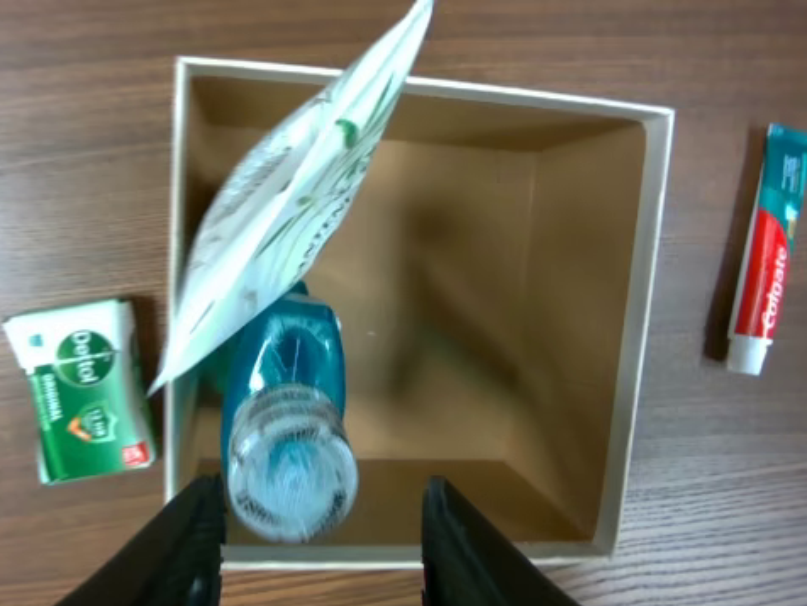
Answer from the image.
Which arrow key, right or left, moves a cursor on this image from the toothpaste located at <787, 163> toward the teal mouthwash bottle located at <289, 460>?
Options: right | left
left
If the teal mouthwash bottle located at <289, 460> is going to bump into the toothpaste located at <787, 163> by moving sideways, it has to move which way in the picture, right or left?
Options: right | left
right
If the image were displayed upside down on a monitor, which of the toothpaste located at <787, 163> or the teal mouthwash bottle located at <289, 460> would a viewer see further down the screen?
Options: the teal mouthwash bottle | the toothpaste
the toothpaste
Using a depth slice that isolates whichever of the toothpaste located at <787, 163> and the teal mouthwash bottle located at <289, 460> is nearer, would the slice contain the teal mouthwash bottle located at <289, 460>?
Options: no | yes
yes
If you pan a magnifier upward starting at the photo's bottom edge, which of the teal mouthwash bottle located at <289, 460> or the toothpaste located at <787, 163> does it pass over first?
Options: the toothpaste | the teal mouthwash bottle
the teal mouthwash bottle
